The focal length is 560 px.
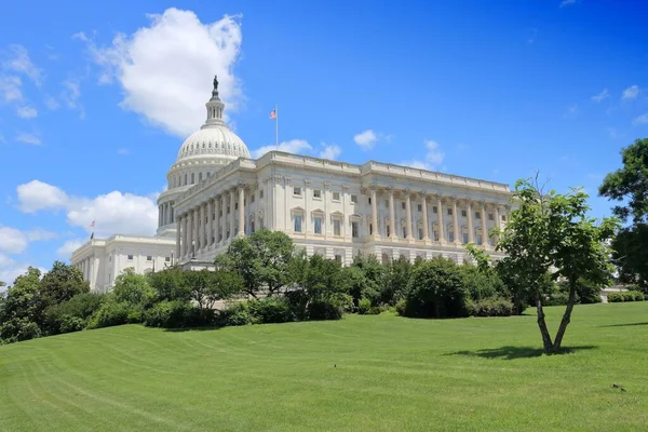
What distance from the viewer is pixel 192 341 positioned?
4094cm

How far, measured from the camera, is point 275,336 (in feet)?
135

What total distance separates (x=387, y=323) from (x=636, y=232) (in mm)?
20328

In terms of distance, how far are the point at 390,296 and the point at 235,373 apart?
137ft

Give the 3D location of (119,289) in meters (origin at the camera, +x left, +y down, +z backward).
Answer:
(23.74, 8.58, -64.94)

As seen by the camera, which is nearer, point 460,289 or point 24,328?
point 460,289

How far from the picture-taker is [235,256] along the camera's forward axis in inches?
2266

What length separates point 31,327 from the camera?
231 ft

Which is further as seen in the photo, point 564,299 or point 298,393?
point 564,299

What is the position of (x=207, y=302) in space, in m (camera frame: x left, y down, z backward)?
(11.37, 8.51, -54.81)

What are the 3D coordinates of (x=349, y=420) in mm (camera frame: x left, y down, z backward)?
(-634, 5109, -13977)

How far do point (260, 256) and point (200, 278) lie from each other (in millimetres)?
8543

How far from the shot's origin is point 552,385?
1523cm

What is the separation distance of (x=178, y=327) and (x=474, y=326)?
83.7 feet

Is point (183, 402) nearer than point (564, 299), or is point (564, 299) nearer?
point (183, 402)

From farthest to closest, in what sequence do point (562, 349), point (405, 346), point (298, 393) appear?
point (405, 346)
point (562, 349)
point (298, 393)

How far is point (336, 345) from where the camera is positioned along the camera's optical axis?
111 feet

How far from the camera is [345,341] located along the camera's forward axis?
35750 millimetres

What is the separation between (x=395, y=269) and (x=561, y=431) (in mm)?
54000

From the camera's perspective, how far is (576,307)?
60531mm

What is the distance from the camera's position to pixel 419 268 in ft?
186

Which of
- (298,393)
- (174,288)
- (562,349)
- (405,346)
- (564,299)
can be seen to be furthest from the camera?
(564,299)

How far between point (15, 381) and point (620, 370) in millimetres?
32665
